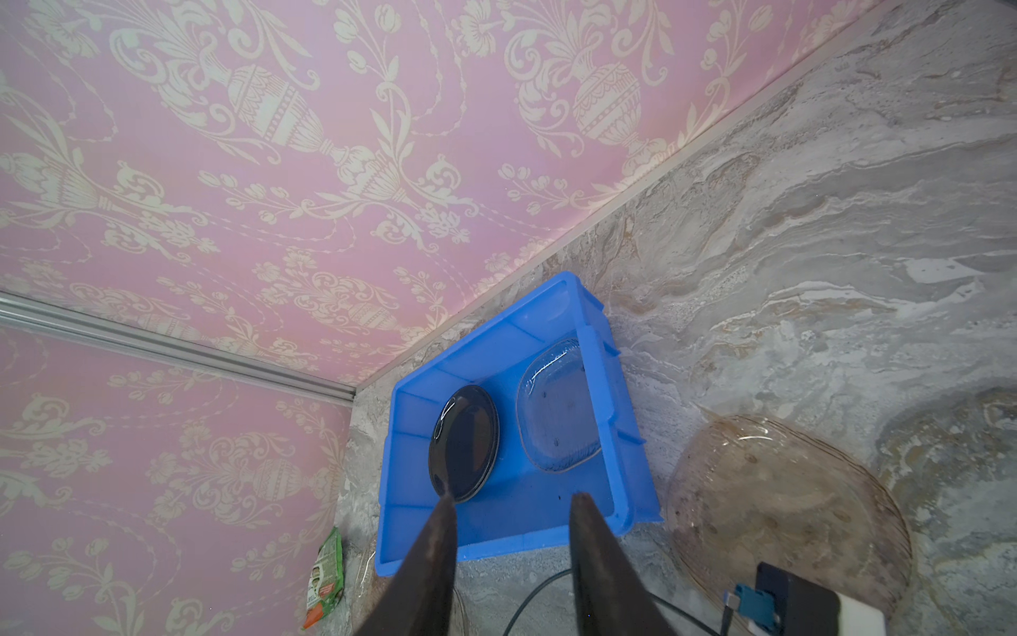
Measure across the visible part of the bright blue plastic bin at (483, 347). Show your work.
Actual size ≈ 24.1 cm
Opposite edges: (481, 326), (520, 552)
Size in pixels = √((520 − 481)² + (552 − 326)²) = 229 px
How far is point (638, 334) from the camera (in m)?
0.423
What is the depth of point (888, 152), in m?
0.316
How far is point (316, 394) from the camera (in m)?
0.905
